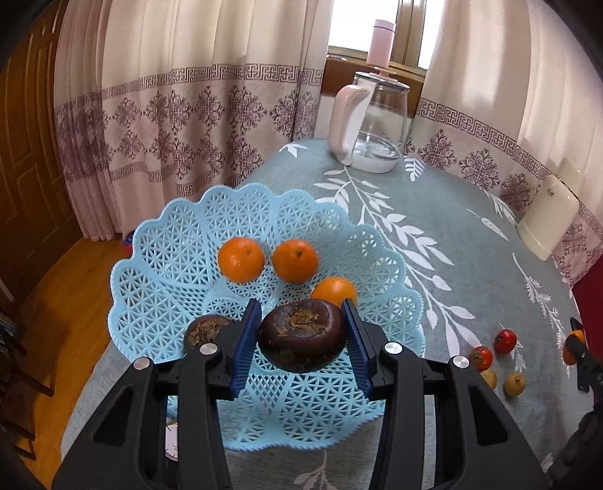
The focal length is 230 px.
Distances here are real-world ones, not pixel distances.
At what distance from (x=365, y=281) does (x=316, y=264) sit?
47mm

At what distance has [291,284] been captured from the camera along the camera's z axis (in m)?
0.21

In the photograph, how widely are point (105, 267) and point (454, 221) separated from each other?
1525 mm

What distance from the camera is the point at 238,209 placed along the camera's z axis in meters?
0.22

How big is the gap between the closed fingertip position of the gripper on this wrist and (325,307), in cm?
2.5

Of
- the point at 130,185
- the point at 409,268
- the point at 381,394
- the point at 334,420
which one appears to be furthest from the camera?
the point at 130,185

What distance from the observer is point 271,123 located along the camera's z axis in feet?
1.90

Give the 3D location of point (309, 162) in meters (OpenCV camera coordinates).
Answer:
(0.018, -0.152, 0.397)

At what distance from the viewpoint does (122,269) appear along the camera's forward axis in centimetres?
11.8

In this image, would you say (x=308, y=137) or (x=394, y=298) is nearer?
(x=394, y=298)

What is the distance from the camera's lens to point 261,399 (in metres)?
0.12

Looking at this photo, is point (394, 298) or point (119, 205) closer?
point (394, 298)

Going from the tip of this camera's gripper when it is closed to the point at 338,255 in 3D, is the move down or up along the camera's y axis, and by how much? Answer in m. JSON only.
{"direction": "up", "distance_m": 0.027}

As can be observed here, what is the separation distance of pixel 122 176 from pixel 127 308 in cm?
110.3

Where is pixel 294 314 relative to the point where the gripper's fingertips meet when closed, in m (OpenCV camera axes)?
(-0.002, -0.003, -0.024)

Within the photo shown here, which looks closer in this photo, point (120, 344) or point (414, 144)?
point (120, 344)

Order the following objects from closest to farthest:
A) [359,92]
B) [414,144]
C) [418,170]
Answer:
[359,92], [418,170], [414,144]

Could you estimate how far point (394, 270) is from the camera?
18.4 cm

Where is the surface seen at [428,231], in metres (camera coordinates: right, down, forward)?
(0.188, -0.023, 0.302)

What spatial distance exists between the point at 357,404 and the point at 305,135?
0.66 m

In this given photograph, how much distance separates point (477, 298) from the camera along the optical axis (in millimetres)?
225

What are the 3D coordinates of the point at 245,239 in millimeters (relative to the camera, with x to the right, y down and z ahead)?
(-44, -6, 187)

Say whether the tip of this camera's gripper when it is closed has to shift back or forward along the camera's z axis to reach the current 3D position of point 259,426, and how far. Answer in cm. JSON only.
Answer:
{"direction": "back", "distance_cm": 3.9}

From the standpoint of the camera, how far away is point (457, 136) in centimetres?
48.0

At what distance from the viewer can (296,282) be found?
0.20m

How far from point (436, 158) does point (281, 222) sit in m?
0.56

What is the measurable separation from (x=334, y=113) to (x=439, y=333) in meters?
0.34
